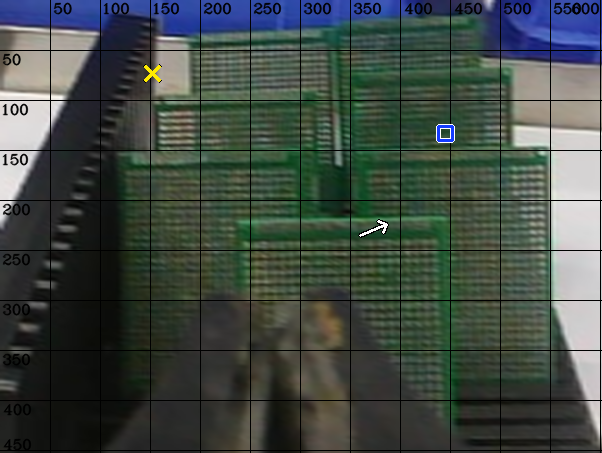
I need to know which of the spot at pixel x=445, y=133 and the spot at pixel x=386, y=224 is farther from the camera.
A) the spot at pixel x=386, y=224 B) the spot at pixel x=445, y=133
B)
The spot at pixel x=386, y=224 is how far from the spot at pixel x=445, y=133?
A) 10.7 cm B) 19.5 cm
A)
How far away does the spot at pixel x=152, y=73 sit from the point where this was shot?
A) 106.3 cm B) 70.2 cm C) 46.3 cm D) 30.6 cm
C)
